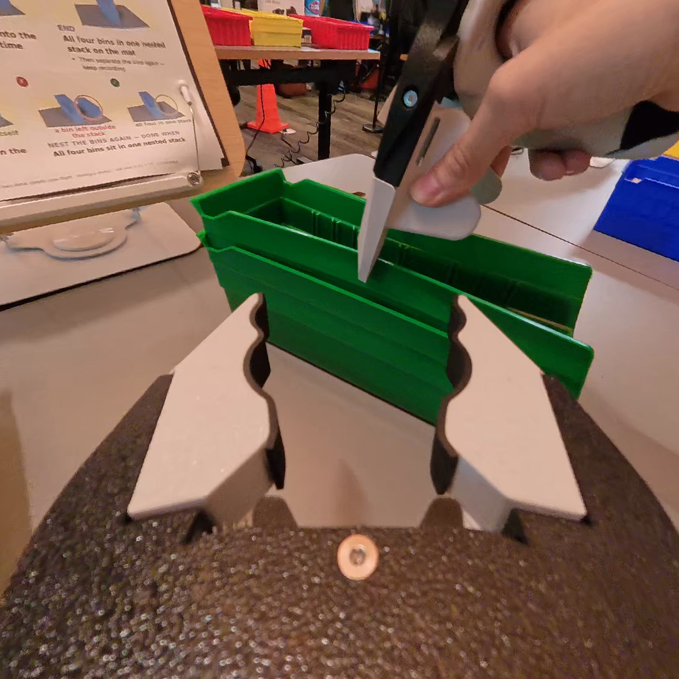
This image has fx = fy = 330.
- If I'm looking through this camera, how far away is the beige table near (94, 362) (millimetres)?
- 306 millimetres
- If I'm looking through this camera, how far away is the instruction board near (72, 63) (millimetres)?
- 283 millimetres
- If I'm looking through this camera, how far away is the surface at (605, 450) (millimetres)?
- 68 millimetres
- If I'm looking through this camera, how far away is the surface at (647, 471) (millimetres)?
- 257 millimetres
